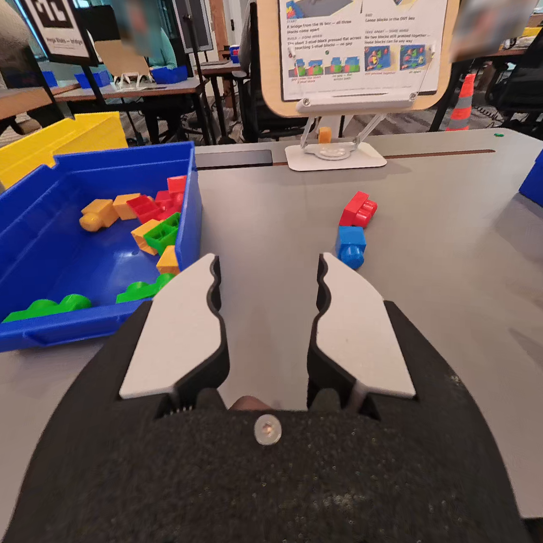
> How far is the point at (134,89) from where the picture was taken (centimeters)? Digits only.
189.6
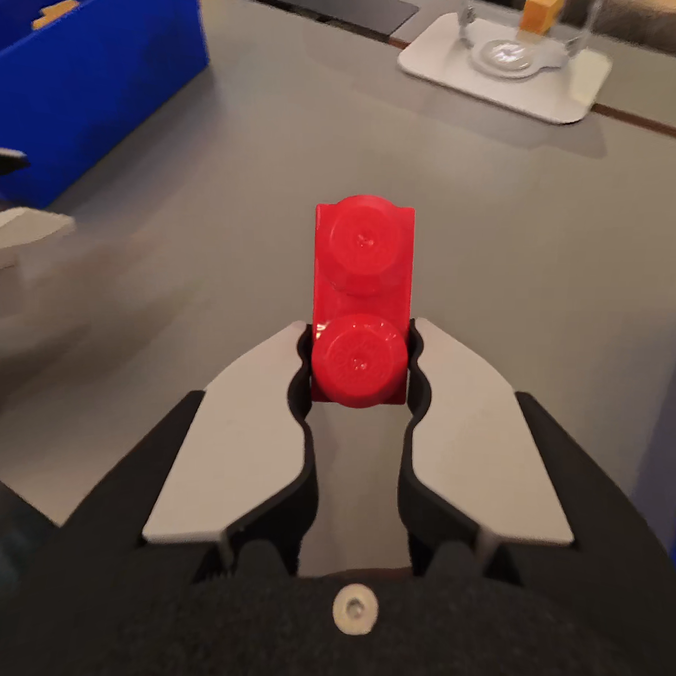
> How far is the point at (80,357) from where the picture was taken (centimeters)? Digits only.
27.8
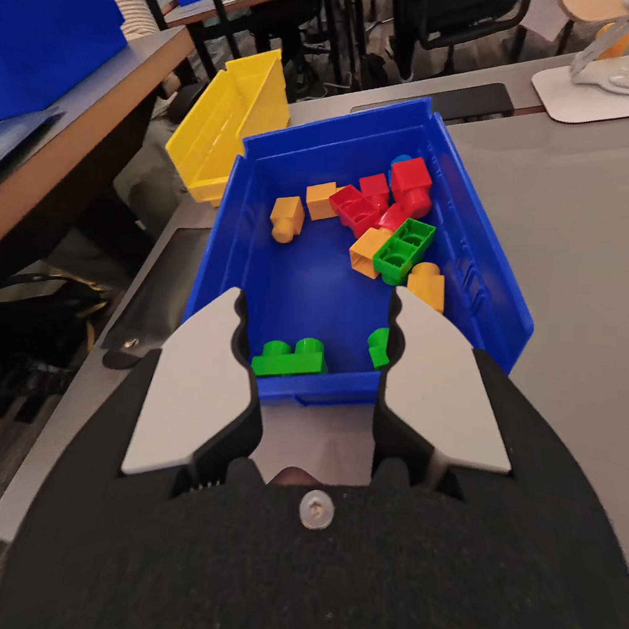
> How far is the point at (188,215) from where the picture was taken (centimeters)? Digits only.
46.0
